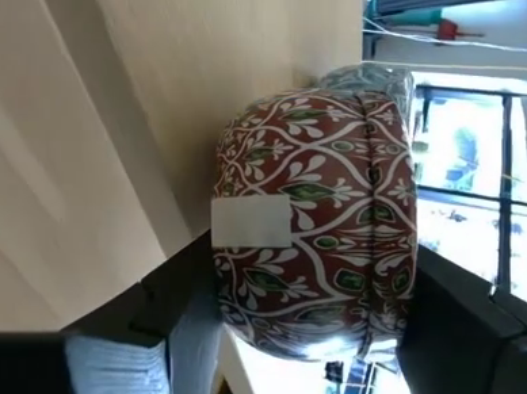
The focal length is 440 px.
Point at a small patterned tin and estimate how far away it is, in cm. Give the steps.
Pixel: (317, 229)
Edges: (212, 217), (416, 217)
Apparent span = 416 − 212 = 204 px
Real span ≈ 3.7 cm
Depth = focal length × real span ÷ apparent span = 440 × 3.7 ÷ 204 = 8.0 cm
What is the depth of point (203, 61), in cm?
9.8
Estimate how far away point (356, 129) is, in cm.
8.3
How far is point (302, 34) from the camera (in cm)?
16.0
